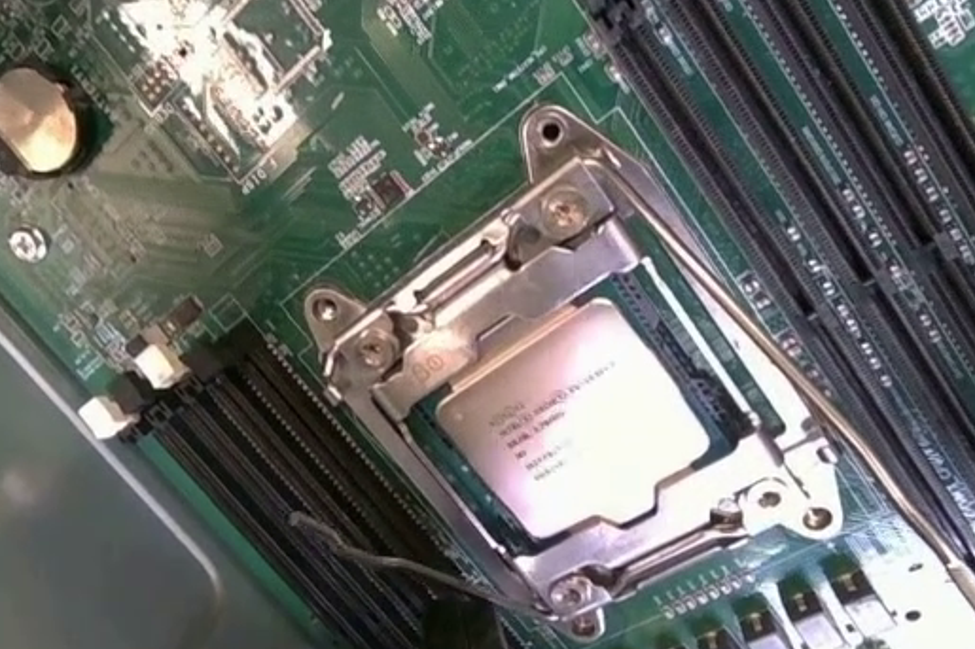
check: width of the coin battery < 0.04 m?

Yes.

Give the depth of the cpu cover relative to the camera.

Around 0.149 m.

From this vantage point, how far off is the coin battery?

Around 0.147 m.

